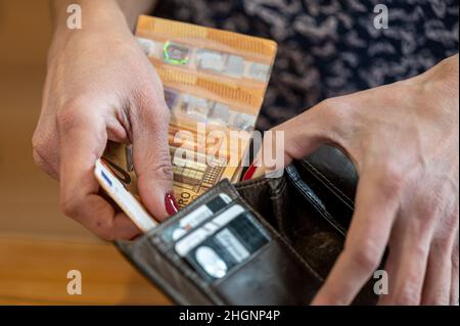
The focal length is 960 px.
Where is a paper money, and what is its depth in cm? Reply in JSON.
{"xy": [200, 102], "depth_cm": 54.4}
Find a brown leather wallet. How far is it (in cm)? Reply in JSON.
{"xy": [287, 229], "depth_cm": 45.7}
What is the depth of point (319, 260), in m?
0.45
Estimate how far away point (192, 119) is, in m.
0.54
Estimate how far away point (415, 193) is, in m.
0.43
